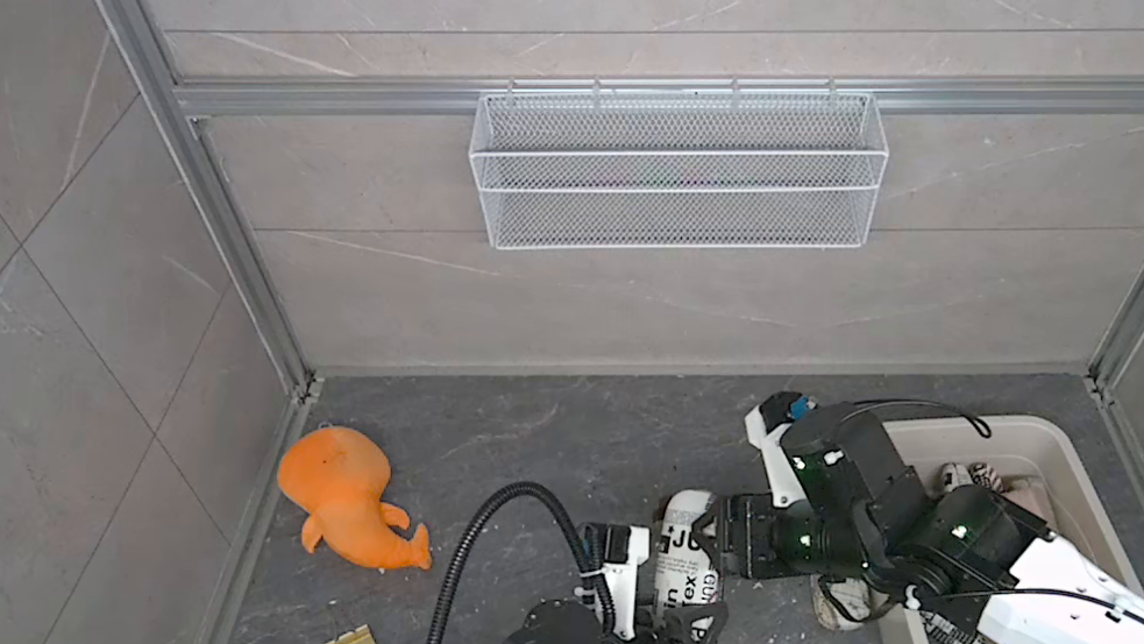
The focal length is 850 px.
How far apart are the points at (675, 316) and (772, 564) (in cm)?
60.3
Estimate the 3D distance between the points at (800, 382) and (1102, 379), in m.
0.454
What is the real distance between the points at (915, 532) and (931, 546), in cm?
2.3
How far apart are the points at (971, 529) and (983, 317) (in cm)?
75.0
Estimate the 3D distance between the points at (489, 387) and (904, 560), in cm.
81.3
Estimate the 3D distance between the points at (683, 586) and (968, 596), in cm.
28.8
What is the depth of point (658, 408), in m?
1.195
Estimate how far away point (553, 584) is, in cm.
101.3
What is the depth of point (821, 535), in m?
0.617
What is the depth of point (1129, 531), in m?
1.068
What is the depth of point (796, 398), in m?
0.671
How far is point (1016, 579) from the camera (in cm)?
49.8
